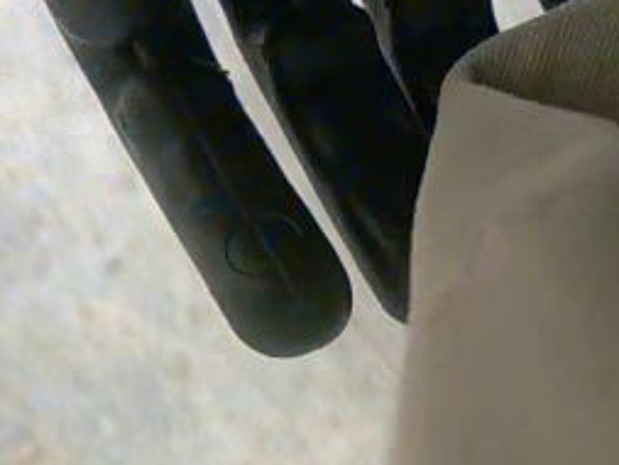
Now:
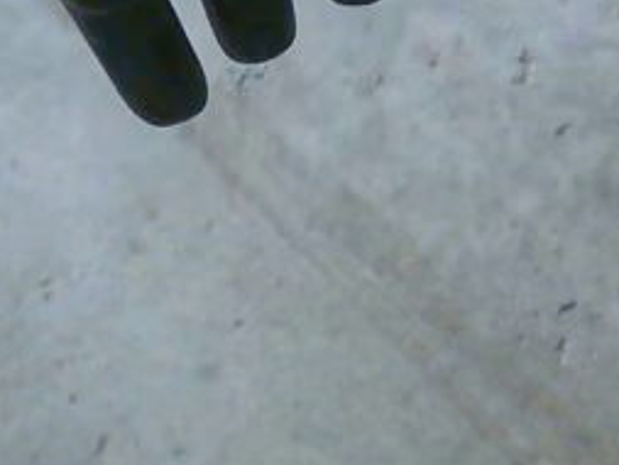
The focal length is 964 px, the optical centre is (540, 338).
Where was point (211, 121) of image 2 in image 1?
out of view
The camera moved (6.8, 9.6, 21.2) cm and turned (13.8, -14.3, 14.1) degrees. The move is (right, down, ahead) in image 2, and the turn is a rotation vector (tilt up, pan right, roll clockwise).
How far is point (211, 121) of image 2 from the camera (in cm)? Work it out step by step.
Same point in image 1: out of view, so can't triangulate
Estimated depth ≈ 60.7 cm
